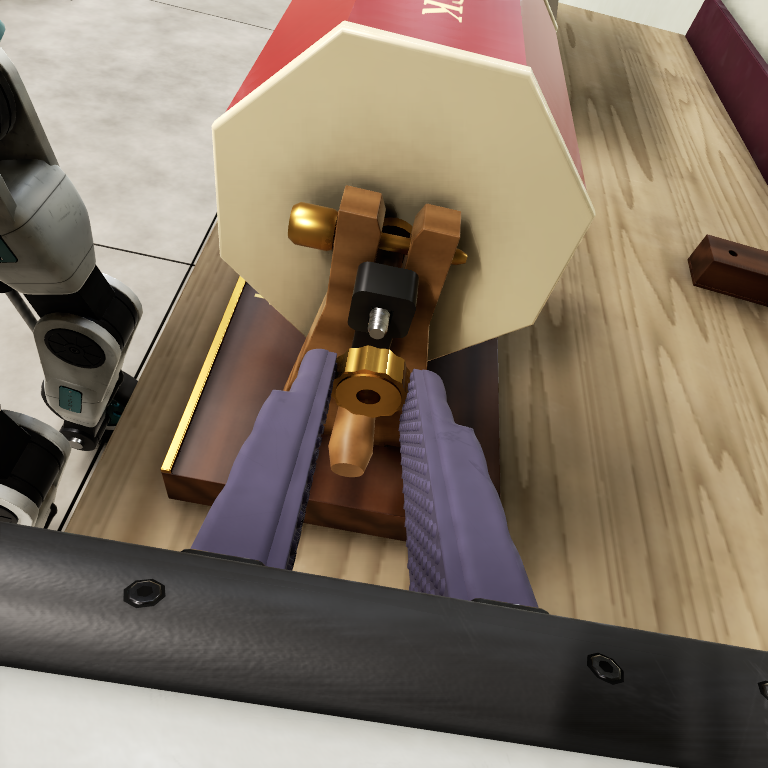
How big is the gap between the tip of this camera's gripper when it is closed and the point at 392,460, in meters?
0.148

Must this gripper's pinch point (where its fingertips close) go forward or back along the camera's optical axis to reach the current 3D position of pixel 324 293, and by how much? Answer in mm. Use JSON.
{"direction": "forward", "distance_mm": 86}

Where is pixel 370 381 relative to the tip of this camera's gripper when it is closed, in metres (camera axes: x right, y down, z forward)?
(0.001, -0.003, -0.011)

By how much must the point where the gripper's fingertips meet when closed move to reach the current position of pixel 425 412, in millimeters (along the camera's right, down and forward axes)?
(18, 6, -40)

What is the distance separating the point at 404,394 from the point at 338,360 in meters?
0.027

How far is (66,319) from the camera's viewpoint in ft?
2.577

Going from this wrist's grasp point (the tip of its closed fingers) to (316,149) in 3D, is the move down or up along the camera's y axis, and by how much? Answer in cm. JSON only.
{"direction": "up", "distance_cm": 9.9}

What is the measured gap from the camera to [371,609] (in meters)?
0.073

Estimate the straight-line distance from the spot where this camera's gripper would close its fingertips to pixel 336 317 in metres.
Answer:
0.073

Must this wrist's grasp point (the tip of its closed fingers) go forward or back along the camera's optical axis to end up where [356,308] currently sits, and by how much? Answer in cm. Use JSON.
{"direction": "forward", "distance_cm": 2.2}

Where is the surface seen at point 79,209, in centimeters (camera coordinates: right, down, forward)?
(-40.0, -22.9, 73.7)

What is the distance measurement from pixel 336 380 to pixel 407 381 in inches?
1.02

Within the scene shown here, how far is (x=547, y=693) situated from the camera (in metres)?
0.066

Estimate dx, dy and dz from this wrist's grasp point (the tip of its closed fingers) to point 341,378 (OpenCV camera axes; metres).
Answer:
(-0.010, -0.004, -0.009)

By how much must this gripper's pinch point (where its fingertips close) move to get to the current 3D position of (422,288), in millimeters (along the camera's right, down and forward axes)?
(23, -45, 41)

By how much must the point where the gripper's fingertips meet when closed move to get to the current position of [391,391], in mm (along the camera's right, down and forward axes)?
(8, 0, -8)

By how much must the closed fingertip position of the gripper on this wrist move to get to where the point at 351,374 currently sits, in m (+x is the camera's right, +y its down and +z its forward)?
(-0.006, -0.006, -0.012)

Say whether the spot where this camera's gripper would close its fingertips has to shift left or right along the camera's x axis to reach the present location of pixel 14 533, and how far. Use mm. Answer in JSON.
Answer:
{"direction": "left", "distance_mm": 42}

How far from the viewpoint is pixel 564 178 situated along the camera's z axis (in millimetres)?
229

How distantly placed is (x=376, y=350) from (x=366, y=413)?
0.027 m
